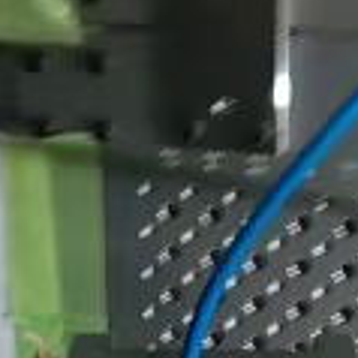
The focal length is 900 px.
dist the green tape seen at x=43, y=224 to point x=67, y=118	5.3cm
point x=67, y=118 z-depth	41.1cm
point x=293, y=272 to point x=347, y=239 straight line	2.9cm
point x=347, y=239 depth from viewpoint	38.2cm
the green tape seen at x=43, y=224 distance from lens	42.9cm
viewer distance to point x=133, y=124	40.1cm
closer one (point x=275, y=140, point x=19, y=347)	point x=275, y=140
